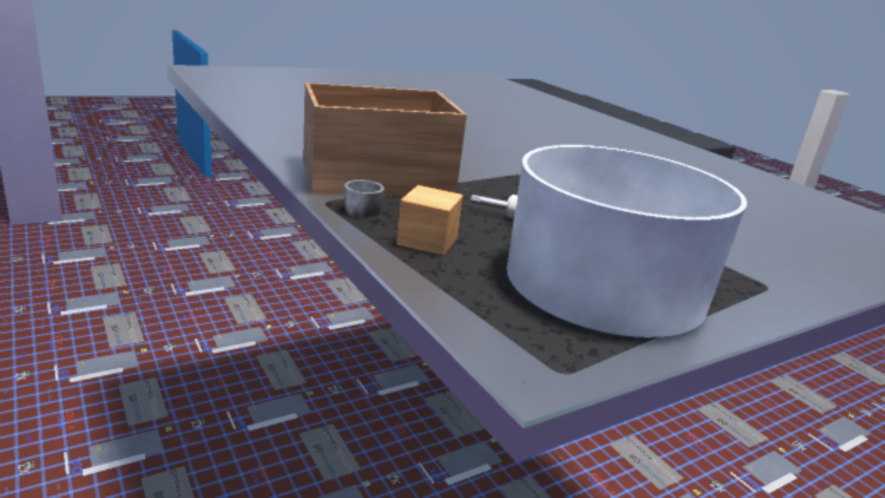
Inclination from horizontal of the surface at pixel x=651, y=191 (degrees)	89
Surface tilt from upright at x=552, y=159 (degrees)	1
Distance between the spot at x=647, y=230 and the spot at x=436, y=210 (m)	0.183
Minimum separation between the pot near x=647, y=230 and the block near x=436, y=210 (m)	0.053
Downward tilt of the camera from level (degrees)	24
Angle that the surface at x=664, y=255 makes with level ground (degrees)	88
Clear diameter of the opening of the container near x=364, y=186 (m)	0.032
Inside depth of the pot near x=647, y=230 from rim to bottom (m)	0.092
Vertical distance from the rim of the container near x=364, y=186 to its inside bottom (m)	0.022
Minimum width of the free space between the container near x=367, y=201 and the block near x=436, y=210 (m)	0.041
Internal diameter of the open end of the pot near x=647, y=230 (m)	0.167
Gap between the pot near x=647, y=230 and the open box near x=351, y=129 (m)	0.132
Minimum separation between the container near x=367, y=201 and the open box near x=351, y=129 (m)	0.026
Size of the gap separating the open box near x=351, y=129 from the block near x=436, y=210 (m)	0.089
